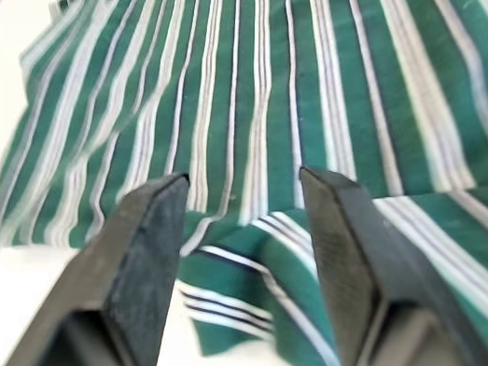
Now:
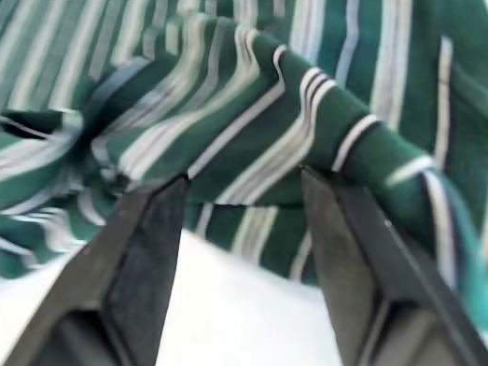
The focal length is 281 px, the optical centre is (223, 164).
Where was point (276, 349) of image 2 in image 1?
out of view
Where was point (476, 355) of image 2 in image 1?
on the gripper
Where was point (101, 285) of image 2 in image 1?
on the gripper
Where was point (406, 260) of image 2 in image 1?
on the gripper
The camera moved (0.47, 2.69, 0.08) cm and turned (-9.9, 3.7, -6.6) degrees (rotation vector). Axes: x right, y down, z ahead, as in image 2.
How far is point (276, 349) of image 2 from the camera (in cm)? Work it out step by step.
Match in image 1: out of view, so can't triangulate
Depth ≈ 9.6 cm
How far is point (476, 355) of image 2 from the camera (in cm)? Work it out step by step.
Match in image 1: it moves with the camera, so can't triangulate
Depth ≈ 4.1 cm
